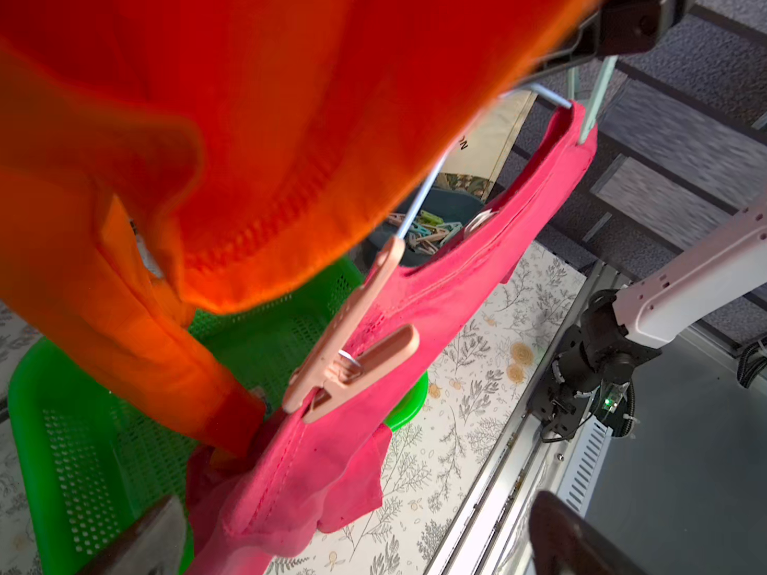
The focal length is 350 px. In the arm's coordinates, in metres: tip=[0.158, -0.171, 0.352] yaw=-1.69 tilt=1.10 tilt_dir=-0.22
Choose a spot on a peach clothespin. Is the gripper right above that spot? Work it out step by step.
Peach clothespin: at (331, 370)
Spot straight below the gripper: (294, 560)
Gap right in the image ≈ -0.005 m (measured parallel to the ground, though from here the point appears right of the landing spot)
Gap up in the image ≈ 0.048 m
Image right, in the arm's axes = (cos(yaw), sin(yaw)) = (cos(-1.69), sin(-1.69)) = (-0.119, -0.993)
Image up, in the arm's axes = (-sin(yaw), cos(yaw)) = (0.993, -0.119)
Move = gap right × image right + gap up × image up = -0.005 × (-0.119, -0.993) + 0.048 × (0.993, -0.119) = (0.048, -0.001) m
New position = tip + move = (0.158, -0.171) + (0.048, -0.001) = (0.206, -0.172) m
Distance to move = √(0.048² + (-0.001)²) = 0.048 m
Lined up (within 0.02 m)? 0.048 ≥ 0.02, so no
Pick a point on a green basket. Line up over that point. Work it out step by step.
Green basket: at (101, 461)
Spot straight below the gripper: (294, 560)
Gap right in the image ≈ -0.212 m
Gap up in the image ≈ 0.080 m
Image right, in the arm's axes = (cos(yaw), sin(yaw)) = (cos(-1.69), sin(-1.69)) = (-0.119, -0.993)
Image up, in the arm's axes = (-sin(yaw), cos(yaw)) = (0.993, -0.119)
Move = gap right × image right + gap up × image up = -0.212 × (-0.119, -0.993) + 0.080 × (0.993, -0.119) = (0.105, 0.201) m
New position = tip + move = (0.158, -0.171) + (0.105, 0.201) = (0.263, 0.030) m
Distance to move = √(0.105² + 0.201²) = 0.227 m
Already lined up (within 0.02 m)? 0.227 ≥ 0.02, so no
